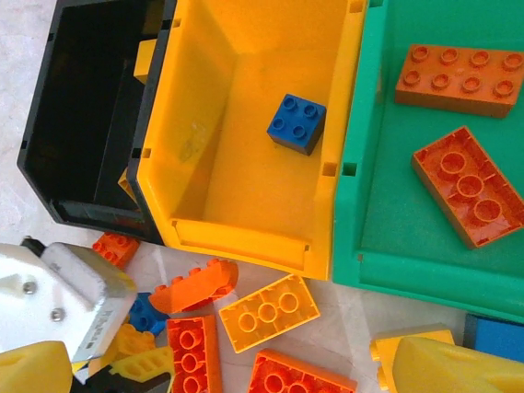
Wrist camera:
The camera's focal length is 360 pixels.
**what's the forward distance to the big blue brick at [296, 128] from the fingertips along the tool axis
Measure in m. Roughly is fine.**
0.18 meters

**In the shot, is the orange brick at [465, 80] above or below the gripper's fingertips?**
Above

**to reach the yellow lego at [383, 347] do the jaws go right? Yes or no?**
Yes

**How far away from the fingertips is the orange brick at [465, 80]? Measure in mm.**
215 millimeters

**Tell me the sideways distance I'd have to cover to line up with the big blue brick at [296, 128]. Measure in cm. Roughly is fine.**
Right: 5 centimeters

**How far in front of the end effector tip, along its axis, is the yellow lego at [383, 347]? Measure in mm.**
82 millimeters

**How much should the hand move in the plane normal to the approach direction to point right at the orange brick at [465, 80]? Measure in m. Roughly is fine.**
Right: 0.14 meters and up: 0.05 meters

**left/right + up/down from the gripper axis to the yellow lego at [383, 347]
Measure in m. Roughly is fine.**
Right: 0.09 meters and down: 0.08 meters

